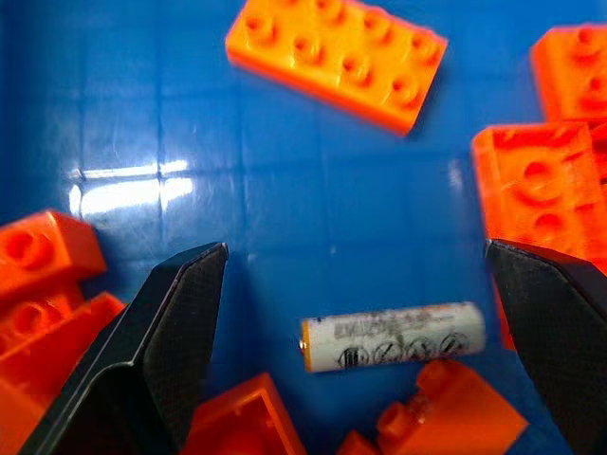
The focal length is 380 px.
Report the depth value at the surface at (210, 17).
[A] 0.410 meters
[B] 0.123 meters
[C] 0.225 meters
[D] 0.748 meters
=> B
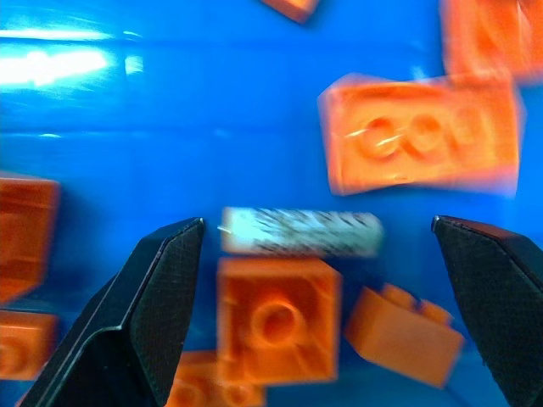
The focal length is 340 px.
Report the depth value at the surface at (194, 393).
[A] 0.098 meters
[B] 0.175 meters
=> A
